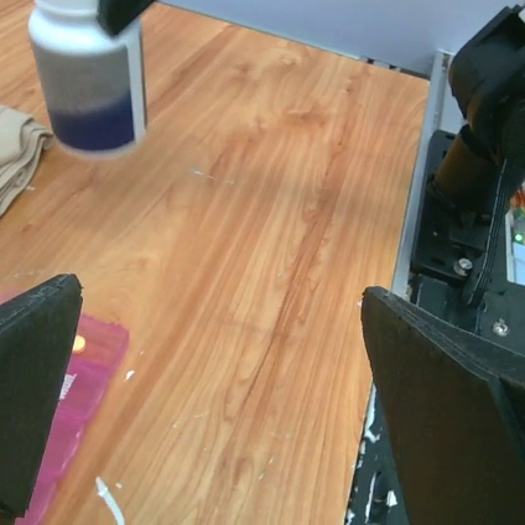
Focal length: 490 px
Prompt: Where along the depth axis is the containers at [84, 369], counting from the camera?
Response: 260 mm.

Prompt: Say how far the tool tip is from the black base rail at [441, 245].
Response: 286 mm.

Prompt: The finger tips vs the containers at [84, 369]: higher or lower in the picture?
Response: Higher.

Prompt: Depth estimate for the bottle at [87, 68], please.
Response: 211 mm.

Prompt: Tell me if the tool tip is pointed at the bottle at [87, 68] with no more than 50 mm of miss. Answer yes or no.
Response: No.

